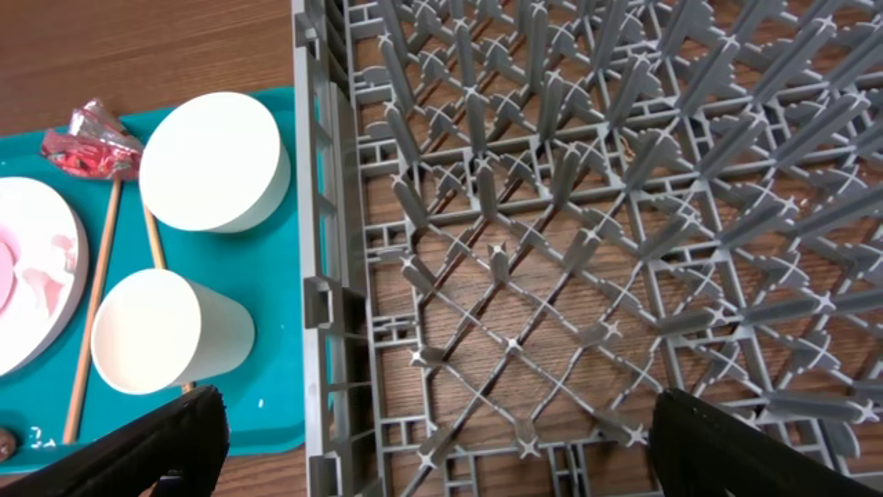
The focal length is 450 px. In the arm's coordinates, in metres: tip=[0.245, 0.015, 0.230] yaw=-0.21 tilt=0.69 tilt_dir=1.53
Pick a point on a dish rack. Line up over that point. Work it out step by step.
Dish rack: at (552, 207)
Going straight down, the gripper lands at: (483, 377)
Offset right in the image ≈ 0.055 m
Offset up in the image ≈ 0.124 m
Image right, in the arm's axes = (cos(yaw), sin(yaw)) = (cos(-0.21), sin(-0.21)) = (0.978, -0.208)
Image up, in the arm's axes = (-sin(yaw), cos(yaw)) = (0.208, 0.978)
Move = offset right * image right + offset up * image up = 0.055 * (0.978, -0.208) + 0.124 * (0.208, 0.978) = (0.080, 0.110) m
Target = tip + move = (0.245, 0.015) + (0.080, 0.110) = (0.325, 0.125) m
Length of the move = sqrt(0.080^2 + 0.110^2) = 0.136 m
Lined up already (within 0.02 m)? 0.136 >= 0.02, so no
